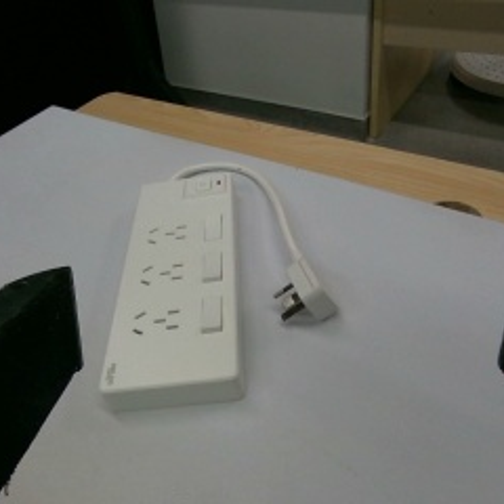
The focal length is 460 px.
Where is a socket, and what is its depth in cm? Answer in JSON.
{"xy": [171, 366], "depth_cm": 27.7}
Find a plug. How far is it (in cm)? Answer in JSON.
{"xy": [305, 299], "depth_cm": 29.4}
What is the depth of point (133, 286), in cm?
33.2
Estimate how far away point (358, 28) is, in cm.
138.4
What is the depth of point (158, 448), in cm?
26.6
